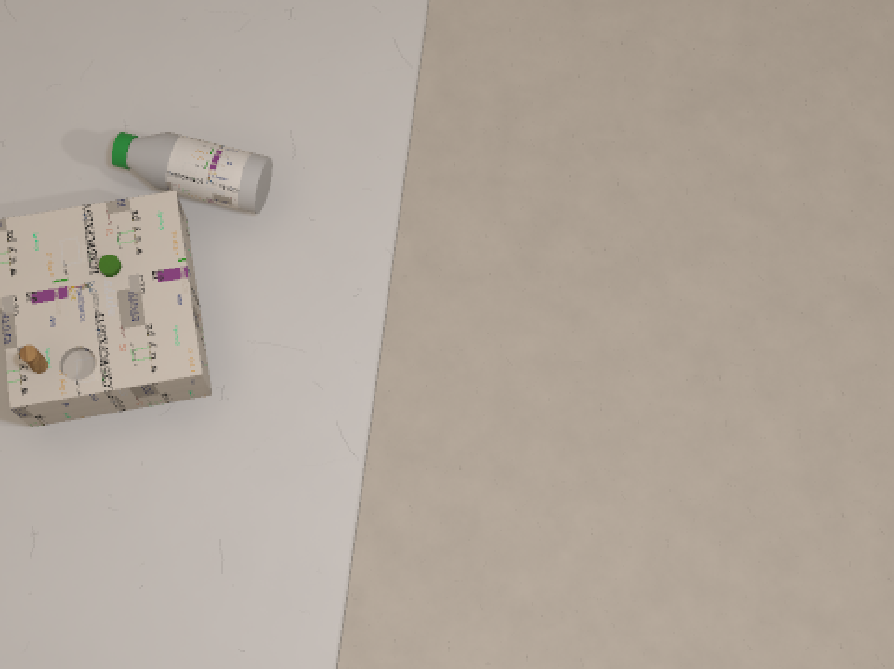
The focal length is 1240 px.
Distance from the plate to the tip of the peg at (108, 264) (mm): 6
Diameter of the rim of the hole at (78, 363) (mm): 27
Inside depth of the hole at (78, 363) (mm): 9
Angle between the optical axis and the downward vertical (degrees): 19
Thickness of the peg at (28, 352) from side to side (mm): 13
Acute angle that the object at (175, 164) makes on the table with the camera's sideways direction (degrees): 14
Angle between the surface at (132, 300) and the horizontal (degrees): 0
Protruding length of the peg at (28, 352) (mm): 32
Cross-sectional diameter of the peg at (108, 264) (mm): 17
